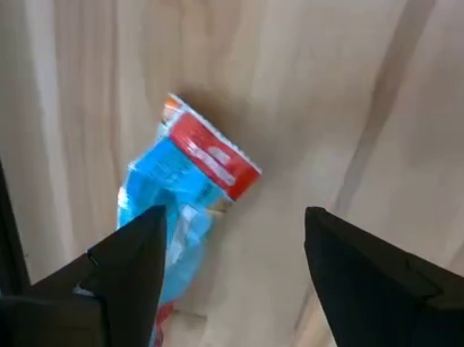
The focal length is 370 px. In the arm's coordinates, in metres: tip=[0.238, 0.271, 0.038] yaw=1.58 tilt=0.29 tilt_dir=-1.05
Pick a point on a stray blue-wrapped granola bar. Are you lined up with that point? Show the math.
Stray blue-wrapped granola bar: at (181, 182)
Going straight down, the gripper lands at: (239, 211)
Error right in the image: about -0.019 m
Error up in the image: about 0.007 m
Image right, in the arm's axes = (cos(yaw), sin(yaw)) = (cos(1.58), sin(1.58)) = (-0.009, 1.000)
Image up, in the arm's axes = (-sin(yaw), cos(yaw)) = (-1.000, -0.009)
Move = error right * image right + error up * image up = -0.019 * (-0.009, 1.000) + 0.007 * (-1.000, -0.009) = (-0.007, -0.019) m
Target = tip + move = (0.238, 0.271) + (-0.007, -0.019) = (0.231, 0.252) m
Distance to move = sqrt((-0.007)^2 + (-0.019)^2) = 0.02025 m
Lined up (within 0.02 m)? 0.02025 >= 0.02, so no
